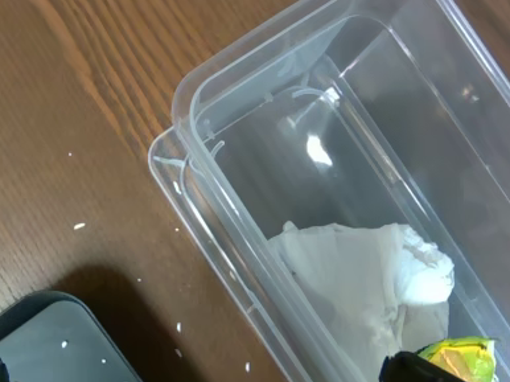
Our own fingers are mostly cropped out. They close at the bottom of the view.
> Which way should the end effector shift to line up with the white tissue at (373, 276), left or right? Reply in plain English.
Measured against the claw, the white tissue at (373, 276) lies right.
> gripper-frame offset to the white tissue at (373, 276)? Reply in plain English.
The TCP reaches the white tissue at (373, 276) after a tool-frame translation of 107 mm to the right, 66 mm down and 143 mm forward.
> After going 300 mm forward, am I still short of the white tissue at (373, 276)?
no
